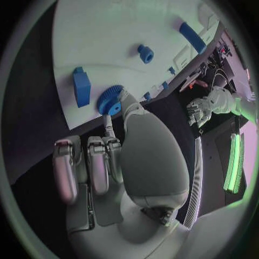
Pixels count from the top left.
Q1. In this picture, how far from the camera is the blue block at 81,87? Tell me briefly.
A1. 5 centimeters, roughly.

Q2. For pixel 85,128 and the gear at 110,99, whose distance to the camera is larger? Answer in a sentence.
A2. Pixel 85,128 is more distant.

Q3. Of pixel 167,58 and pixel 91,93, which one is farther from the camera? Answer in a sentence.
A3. Pixel 167,58 is the farther one.

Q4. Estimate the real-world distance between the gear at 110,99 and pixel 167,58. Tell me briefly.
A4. Around 14 centimeters.

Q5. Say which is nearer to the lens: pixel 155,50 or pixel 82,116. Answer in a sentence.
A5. Pixel 155,50 is nearer.

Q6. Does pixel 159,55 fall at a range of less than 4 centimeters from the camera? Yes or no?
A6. No.

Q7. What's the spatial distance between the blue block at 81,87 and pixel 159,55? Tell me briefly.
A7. Around 13 centimeters, point to point.

